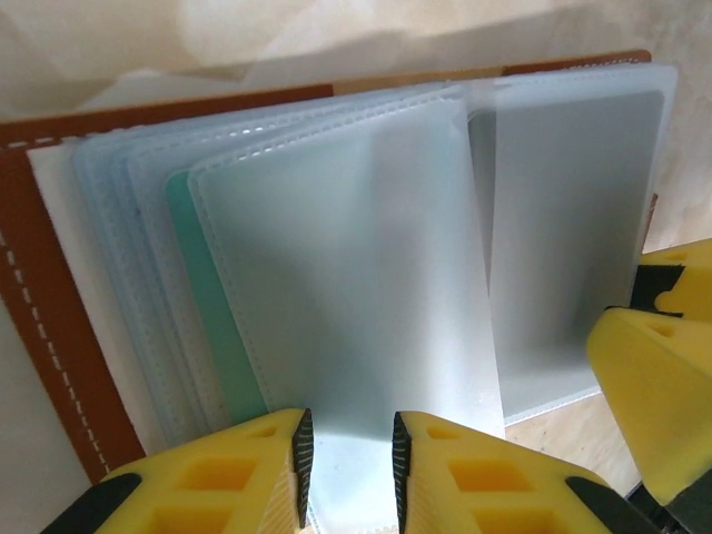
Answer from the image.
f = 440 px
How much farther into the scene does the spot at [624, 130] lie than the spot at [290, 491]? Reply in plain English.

by 0.033 m

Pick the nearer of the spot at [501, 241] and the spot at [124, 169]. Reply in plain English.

It's the spot at [124, 169].

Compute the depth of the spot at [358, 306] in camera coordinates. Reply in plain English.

About 0.088 m from the camera.

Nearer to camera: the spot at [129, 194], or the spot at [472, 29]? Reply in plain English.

The spot at [129, 194] is closer to the camera.

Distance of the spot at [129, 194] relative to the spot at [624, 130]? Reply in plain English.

Just about 0.111 m.

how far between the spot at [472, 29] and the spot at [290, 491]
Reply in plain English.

About 0.104 m, straight-line.

